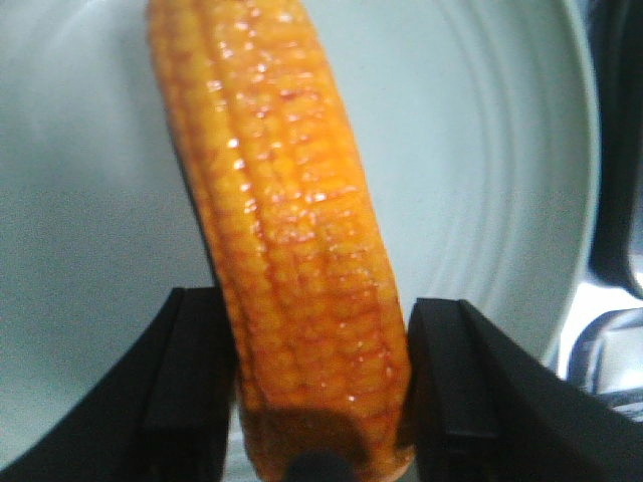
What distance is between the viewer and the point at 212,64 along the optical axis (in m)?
0.089

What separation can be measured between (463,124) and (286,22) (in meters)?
0.080

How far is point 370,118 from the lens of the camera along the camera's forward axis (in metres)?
0.146

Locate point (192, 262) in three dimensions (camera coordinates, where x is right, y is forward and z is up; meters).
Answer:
(-0.035, 0.132, -0.012)

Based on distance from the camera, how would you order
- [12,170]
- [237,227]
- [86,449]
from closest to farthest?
[86,449]
[237,227]
[12,170]

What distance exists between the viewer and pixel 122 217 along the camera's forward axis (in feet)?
0.411

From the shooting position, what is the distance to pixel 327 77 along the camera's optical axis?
96mm

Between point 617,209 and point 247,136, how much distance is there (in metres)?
0.115

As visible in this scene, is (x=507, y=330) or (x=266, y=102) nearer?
(x=266, y=102)

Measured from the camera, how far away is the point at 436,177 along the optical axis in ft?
0.508

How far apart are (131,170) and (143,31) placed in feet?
0.113

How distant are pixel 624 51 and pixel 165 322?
144mm

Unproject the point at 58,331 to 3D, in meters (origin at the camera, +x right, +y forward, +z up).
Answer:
(-0.065, 0.123, -0.028)

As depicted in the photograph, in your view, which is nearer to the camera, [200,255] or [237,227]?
[237,227]

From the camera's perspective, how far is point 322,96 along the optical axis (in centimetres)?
9.4

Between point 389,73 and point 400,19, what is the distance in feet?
0.051

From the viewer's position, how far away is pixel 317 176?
0.302 ft

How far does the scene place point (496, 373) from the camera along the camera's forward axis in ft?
0.281

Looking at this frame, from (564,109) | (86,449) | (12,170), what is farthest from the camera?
(564,109)

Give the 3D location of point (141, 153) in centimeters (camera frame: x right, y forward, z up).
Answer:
(-4.6, 12.5, 1.7)

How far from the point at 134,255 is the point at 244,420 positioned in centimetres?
5.4

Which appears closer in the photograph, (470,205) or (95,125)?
(95,125)

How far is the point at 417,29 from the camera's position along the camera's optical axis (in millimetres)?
146
